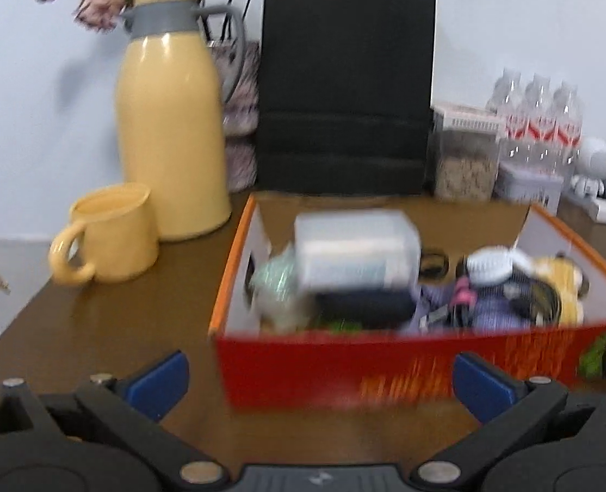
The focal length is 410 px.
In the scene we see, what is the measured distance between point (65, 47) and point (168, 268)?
1.896 feet

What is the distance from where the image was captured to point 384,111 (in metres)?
0.56

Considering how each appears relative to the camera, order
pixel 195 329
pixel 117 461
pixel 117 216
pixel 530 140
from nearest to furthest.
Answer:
1. pixel 117 461
2. pixel 195 329
3. pixel 117 216
4. pixel 530 140

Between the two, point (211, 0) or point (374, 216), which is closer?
point (374, 216)

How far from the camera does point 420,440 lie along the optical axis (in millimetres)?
230

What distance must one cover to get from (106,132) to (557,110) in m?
0.85

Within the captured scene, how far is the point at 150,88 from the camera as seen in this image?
0.41 m

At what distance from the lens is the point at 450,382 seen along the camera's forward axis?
9.48 inches

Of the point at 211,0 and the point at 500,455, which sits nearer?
the point at 500,455

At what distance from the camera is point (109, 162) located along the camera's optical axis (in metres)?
0.74

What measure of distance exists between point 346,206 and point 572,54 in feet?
1.87

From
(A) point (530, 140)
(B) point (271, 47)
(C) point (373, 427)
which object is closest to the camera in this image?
(C) point (373, 427)

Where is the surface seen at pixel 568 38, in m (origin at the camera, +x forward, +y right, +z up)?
(0.553, 0.482, 0.389)

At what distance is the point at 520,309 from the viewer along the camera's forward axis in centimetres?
27.8

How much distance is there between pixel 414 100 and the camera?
0.54 meters

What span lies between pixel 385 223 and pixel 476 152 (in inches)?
14.67

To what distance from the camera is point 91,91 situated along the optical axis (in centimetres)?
68.0

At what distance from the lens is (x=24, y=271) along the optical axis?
0.88 metres

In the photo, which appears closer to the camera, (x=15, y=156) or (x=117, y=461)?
(x=117, y=461)

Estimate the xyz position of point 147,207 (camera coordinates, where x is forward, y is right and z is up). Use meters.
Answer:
(0.411, -0.167, 0.042)

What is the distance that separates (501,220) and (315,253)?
0.28 m

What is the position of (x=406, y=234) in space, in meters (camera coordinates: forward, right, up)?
(0.268, 0.069, 0.008)

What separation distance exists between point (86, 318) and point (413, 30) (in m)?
0.54
